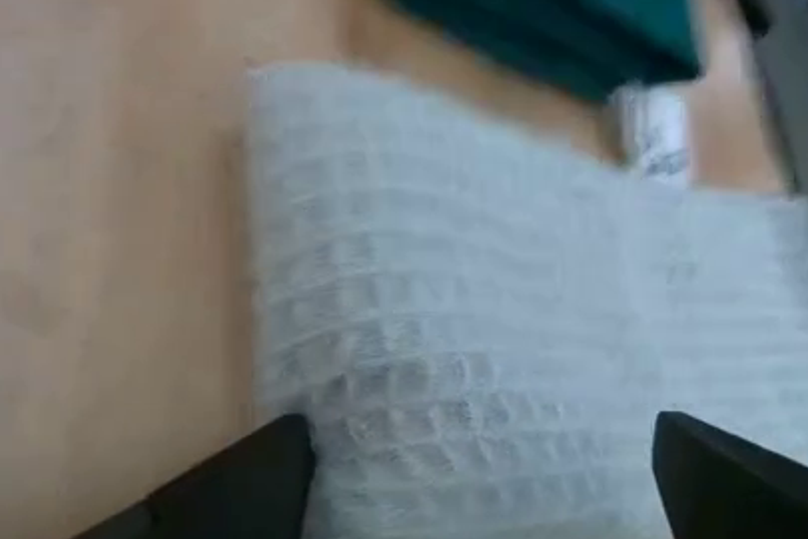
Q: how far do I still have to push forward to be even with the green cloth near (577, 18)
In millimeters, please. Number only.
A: 106
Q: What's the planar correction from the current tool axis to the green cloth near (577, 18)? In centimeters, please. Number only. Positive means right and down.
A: (3.5, -7.4)
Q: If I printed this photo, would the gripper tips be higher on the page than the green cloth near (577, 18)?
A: no
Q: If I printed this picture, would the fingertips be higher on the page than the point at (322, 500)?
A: yes
